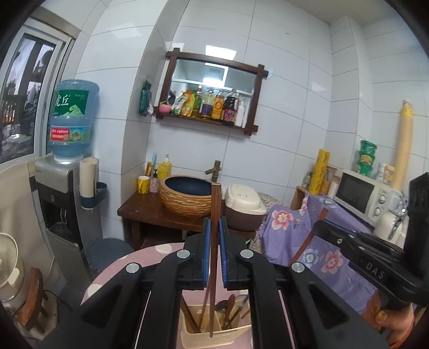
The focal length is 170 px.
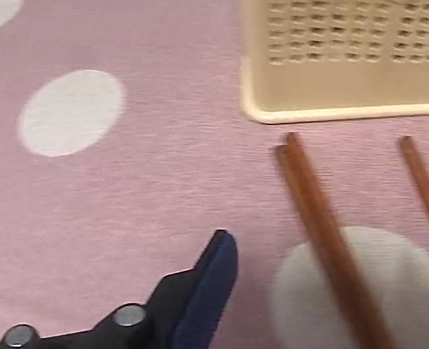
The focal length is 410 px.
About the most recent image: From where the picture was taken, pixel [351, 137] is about 19.3 cm away.
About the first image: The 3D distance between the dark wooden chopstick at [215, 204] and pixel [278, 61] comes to 143.0 cm.
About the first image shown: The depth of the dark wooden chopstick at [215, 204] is 12.3 cm.
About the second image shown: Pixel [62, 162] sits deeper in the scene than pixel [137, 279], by 4.4 cm.
